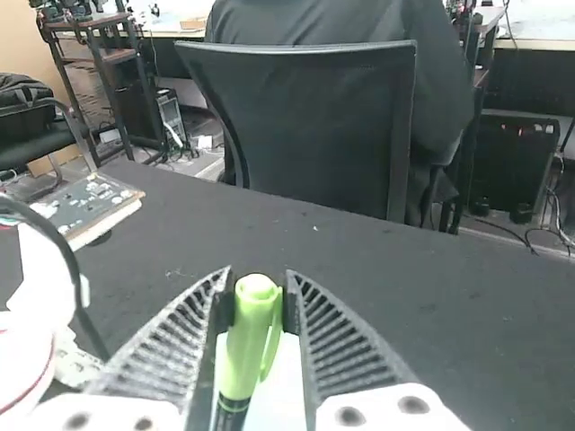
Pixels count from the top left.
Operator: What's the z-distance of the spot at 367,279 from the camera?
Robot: 0.412 m
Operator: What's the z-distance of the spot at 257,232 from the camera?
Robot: 0.489 m
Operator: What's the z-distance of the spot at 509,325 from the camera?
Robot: 0.355 m
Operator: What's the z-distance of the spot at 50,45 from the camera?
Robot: 1.759 m
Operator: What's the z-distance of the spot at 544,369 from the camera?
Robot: 0.322 m
